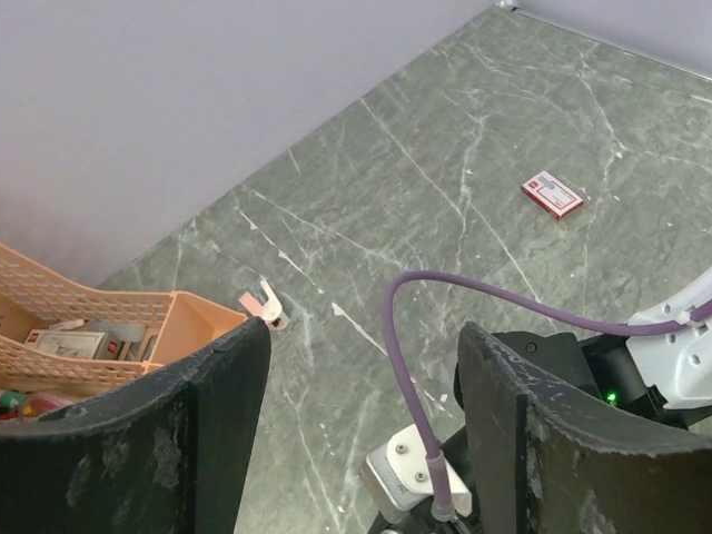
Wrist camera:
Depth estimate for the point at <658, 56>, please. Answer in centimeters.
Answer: 72.7
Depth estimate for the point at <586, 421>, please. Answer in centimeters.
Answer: 7.1
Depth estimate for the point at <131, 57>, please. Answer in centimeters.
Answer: 56.0
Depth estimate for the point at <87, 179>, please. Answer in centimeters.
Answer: 60.5
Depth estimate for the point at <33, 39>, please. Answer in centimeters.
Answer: 49.9
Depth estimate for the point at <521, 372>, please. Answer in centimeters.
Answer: 9.8
